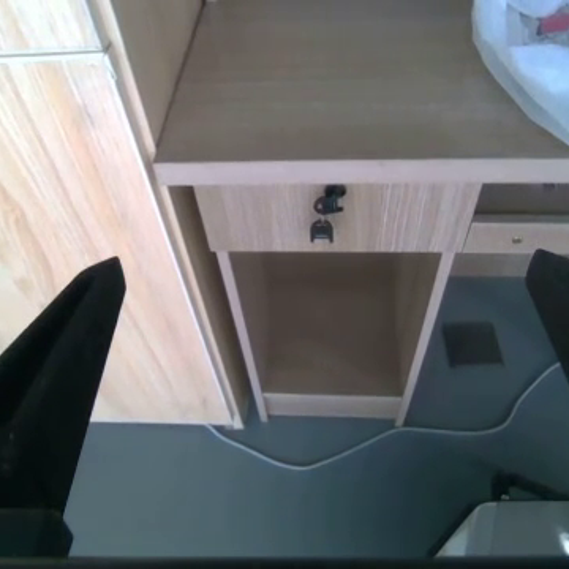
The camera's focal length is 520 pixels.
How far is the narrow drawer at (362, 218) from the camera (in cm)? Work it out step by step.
Real span: about 29.3 cm
Opposite edges: (204, 220), (470, 217)
Span in pixels = sqrt((470 - 204)^2 + (220 - 217)^2) = 266 px
Depth = focal length * real span / span in pixels = 520 * 29.3 / 266 = 57.3 cm
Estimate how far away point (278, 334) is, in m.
1.06
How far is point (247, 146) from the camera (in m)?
0.52
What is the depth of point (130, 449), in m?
1.05
